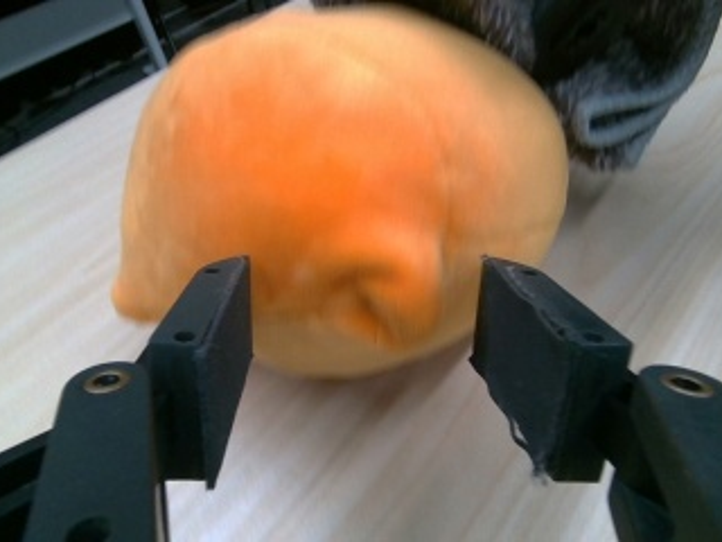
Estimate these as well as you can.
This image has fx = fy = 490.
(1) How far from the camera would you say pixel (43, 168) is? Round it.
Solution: It's 31 cm away.
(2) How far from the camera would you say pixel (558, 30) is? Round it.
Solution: It's 15 cm away.
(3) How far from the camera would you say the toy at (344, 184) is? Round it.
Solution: It's 9 cm away.
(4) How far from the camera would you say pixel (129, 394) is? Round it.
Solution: It's 6 cm away.
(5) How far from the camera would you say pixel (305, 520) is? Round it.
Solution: It's 14 cm away.
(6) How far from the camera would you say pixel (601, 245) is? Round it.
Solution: It's 21 cm away.
